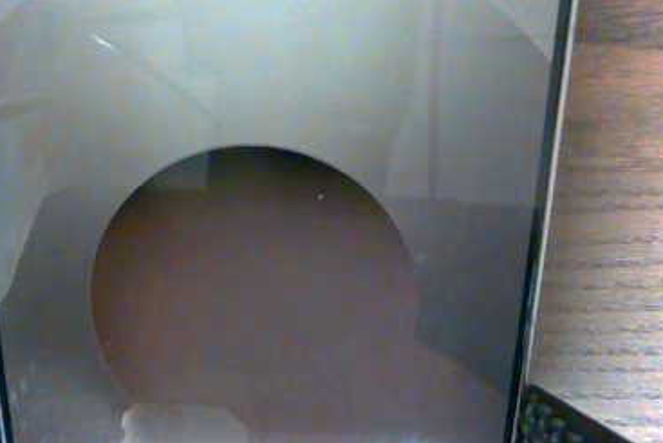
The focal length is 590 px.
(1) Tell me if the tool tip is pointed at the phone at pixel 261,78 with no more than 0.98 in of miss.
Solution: No.
